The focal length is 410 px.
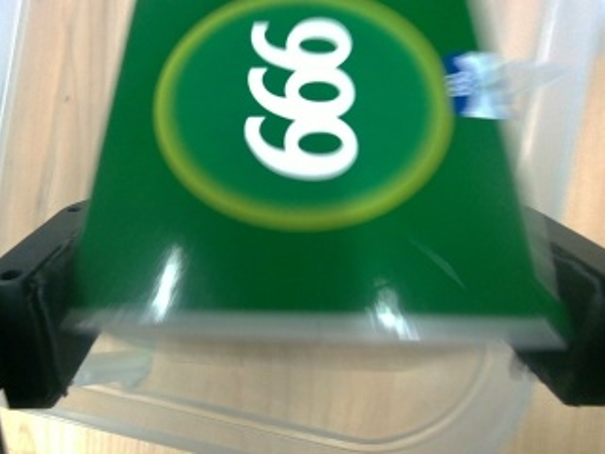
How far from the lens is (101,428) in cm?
19.6

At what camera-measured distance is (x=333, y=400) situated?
19.7 cm

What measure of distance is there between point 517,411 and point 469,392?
0.075 feet

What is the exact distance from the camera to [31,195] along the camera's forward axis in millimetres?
194

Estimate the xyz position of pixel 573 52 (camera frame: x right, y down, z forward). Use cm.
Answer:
(12.0, -7.8, 19.3)

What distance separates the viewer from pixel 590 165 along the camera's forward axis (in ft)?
0.64

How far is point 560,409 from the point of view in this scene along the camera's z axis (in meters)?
0.20

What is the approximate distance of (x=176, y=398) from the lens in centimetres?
19.6

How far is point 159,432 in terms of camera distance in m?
0.20

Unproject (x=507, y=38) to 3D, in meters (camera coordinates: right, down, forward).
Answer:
(0.092, -0.085, 0.193)

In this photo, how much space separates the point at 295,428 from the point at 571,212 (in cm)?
16.1

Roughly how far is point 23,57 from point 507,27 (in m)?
0.23

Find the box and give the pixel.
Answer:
(309, 171)

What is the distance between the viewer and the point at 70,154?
0.634ft

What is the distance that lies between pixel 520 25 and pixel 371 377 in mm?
174
